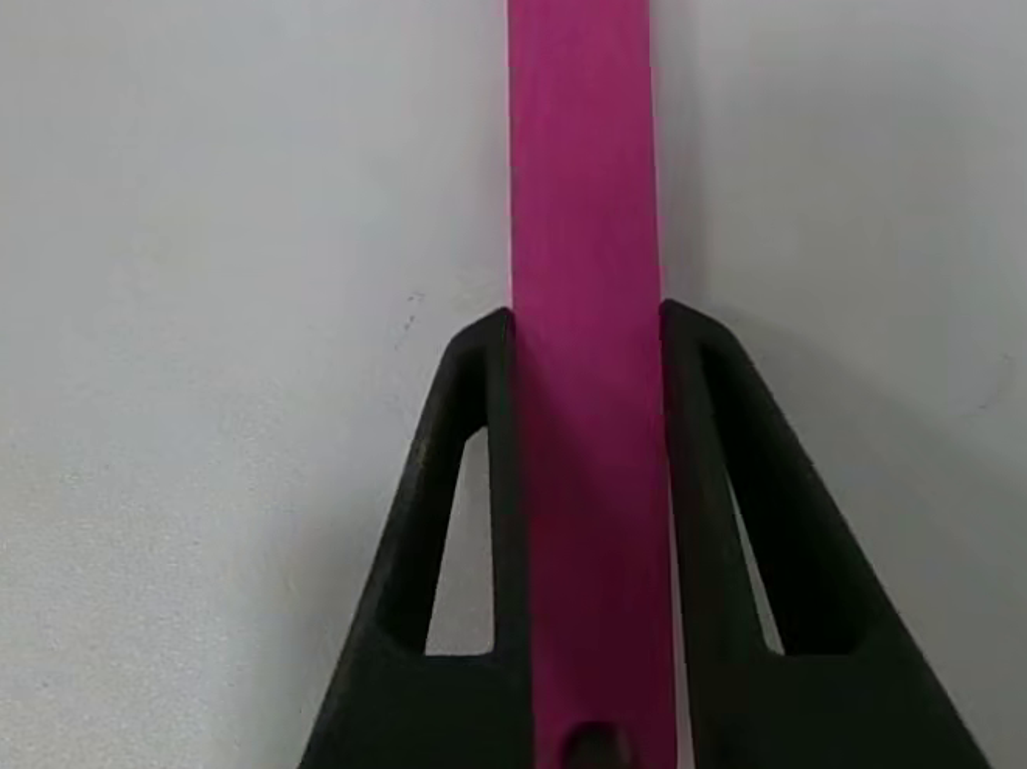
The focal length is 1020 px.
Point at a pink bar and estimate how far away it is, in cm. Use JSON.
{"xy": [583, 208], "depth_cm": 12.2}
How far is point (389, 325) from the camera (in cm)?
13.0
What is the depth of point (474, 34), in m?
0.14
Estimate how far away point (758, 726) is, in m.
0.08
